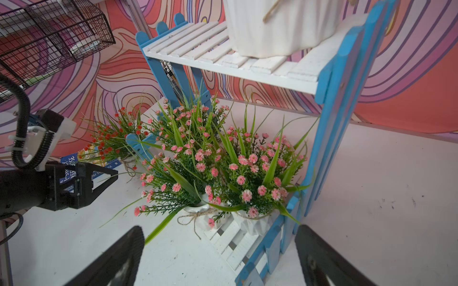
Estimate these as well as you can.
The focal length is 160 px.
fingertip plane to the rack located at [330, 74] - 3.5 centimeters
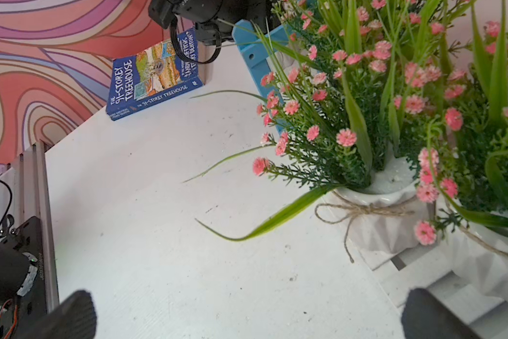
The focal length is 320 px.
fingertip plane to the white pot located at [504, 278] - 8.2 centimeters
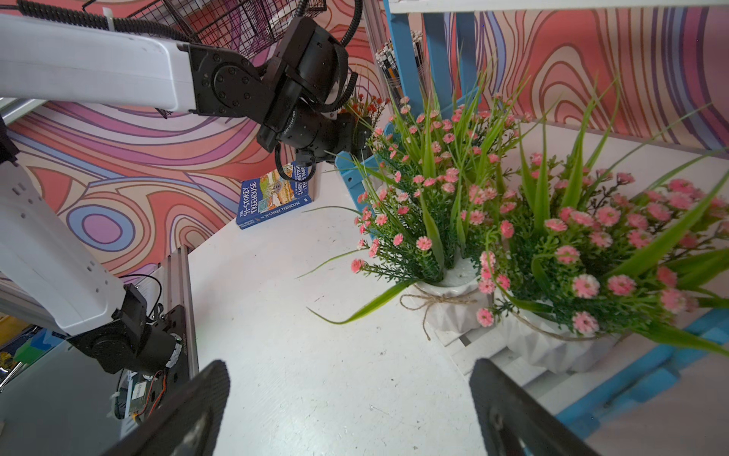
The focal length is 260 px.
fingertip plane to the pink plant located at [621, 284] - 4.5 centimeters
